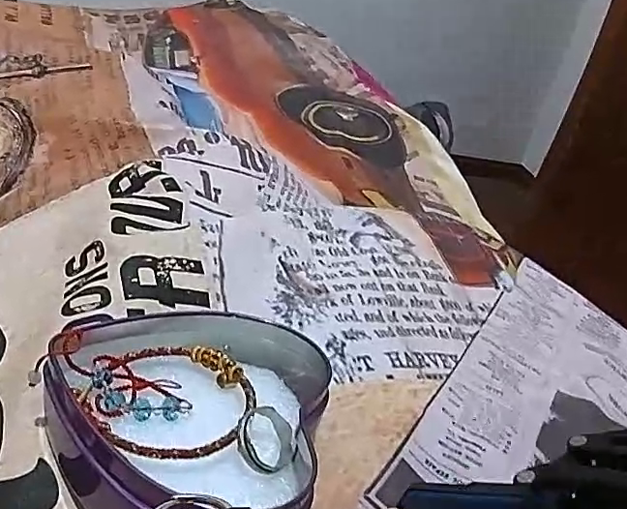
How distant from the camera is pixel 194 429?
0.598ft

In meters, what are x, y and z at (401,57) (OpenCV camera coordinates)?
(0.286, -0.614, 1.770)

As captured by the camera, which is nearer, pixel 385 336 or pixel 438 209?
pixel 385 336

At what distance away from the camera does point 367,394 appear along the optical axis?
25.2cm

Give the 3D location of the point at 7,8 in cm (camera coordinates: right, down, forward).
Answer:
(-35.5, -32.8, 62.8)

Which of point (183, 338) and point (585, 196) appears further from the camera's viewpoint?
point (585, 196)

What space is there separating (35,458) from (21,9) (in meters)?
0.661

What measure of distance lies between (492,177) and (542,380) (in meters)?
2.086

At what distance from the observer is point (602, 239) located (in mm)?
1968

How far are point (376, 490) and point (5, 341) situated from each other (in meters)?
0.174

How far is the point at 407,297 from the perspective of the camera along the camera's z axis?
1.046ft

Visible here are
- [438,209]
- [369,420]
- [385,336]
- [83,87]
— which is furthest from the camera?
[438,209]

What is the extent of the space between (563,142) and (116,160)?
203.2 centimetres

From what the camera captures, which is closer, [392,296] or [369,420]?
[369,420]

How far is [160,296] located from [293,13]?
56.60 inches

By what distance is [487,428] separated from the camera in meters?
0.256

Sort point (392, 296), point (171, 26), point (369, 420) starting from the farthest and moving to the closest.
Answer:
point (171, 26) → point (392, 296) → point (369, 420)

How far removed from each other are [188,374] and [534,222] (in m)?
2.081

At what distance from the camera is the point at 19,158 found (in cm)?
44.5

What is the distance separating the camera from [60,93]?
0.487 m

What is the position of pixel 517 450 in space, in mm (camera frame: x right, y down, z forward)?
(96, 83, 250)

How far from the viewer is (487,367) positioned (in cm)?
29.7

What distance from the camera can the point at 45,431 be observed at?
192mm
